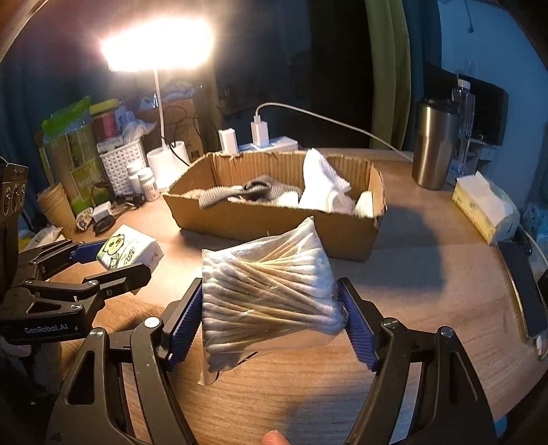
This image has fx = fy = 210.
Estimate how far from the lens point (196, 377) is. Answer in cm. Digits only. 13.3
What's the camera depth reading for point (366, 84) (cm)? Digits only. 69.5
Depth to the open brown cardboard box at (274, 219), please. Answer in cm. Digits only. 20.7
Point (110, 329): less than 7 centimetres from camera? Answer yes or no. no
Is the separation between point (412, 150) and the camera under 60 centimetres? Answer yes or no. no
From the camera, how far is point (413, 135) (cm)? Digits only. 79.4
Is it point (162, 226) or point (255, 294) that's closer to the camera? point (255, 294)
